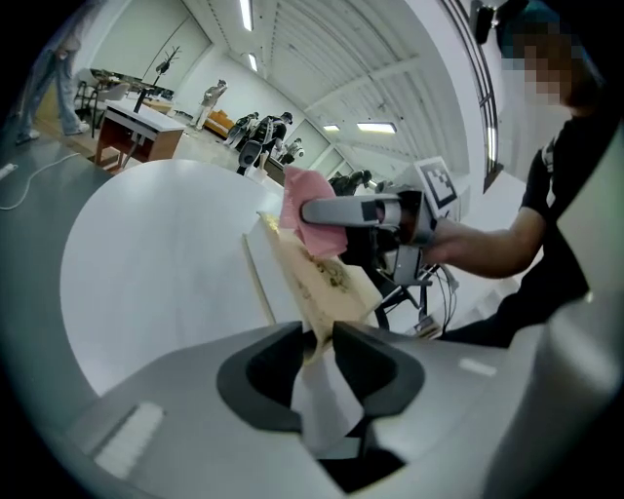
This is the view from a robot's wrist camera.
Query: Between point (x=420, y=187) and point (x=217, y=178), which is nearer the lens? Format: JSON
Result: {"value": "point (x=420, y=187)"}
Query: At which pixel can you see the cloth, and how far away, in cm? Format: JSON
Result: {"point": [328, 240], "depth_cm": 17.1}
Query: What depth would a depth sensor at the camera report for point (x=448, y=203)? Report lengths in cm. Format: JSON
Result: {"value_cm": 14.2}
